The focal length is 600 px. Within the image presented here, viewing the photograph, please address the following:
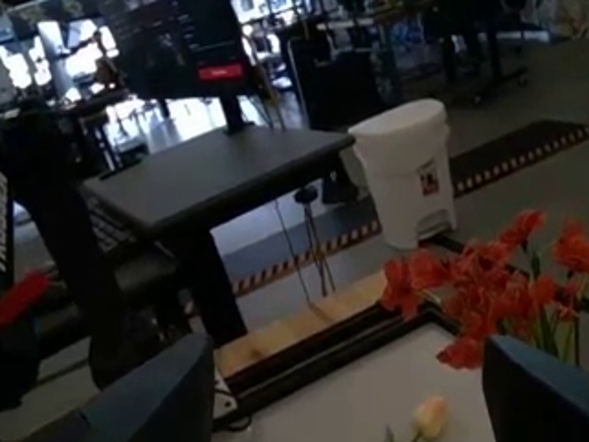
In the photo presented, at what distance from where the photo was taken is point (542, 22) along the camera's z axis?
525.1cm

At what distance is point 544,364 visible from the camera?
9.0 cm

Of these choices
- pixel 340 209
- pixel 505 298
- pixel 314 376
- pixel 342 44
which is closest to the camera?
pixel 505 298

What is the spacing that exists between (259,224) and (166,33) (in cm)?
230.8

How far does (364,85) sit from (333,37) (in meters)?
0.511

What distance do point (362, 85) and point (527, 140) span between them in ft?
4.809

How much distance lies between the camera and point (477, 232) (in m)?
2.744

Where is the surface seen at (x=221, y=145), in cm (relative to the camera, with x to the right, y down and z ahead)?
(-17.5, -17.8, 144.0)

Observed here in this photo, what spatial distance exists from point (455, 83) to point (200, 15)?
13.499 feet

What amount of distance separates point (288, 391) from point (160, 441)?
68.9cm

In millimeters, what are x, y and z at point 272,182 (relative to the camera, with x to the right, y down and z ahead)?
(-41, -70, 1112)

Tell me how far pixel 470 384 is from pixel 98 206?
0.960m

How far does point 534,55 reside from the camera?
5.210m

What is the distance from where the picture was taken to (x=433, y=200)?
2718 mm

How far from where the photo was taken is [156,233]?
1.032 metres

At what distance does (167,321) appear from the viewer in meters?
1.068

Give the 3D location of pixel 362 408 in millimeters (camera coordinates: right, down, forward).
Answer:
(78, 215, 674)

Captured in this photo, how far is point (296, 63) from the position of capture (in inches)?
171.49

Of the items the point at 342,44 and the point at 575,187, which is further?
the point at 342,44

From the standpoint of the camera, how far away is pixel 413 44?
4981 millimetres

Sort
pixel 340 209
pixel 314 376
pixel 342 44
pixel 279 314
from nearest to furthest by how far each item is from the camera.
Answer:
1. pixel 314 376
2. pixel 279 314
3. pixel 340 209
4. pixel 342 44

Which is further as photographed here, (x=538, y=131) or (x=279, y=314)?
(x=538, y=131)

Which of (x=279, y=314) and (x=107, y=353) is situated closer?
(x=107, y=353)
